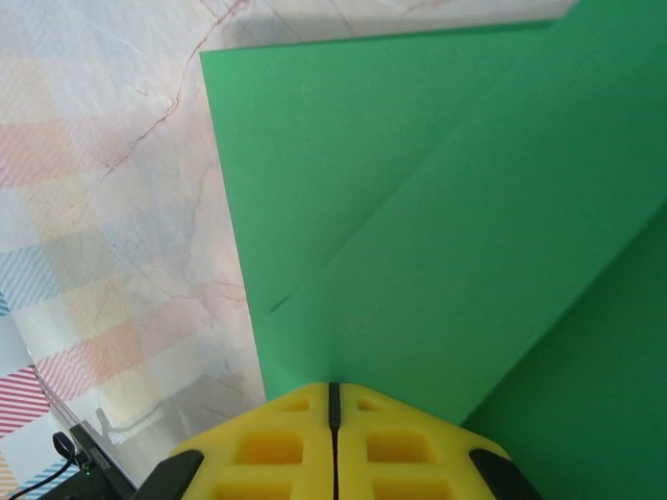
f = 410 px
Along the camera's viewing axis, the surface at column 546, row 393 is 0.06 meters out.
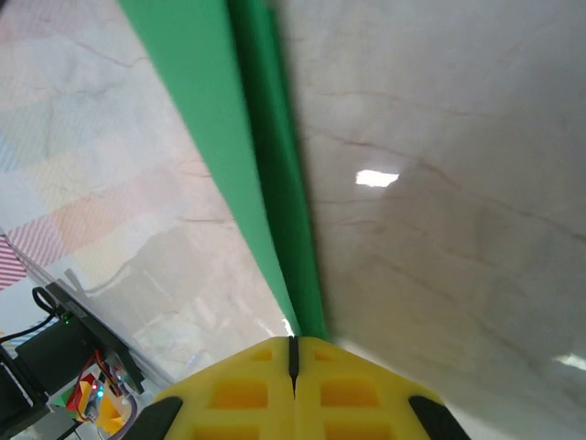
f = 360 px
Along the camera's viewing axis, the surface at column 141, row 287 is 0.20 meters out.
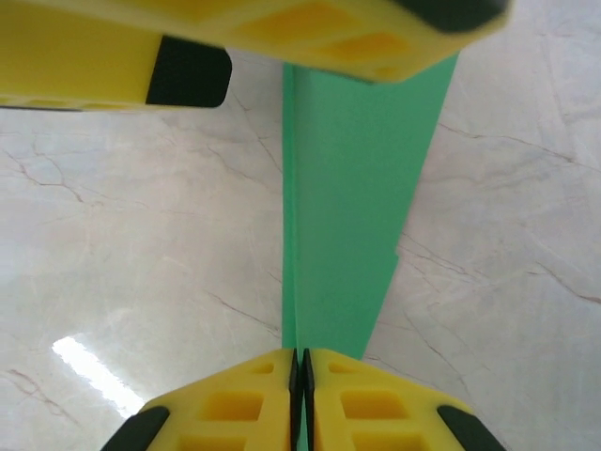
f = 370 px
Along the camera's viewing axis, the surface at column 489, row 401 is 0.12 meters out.
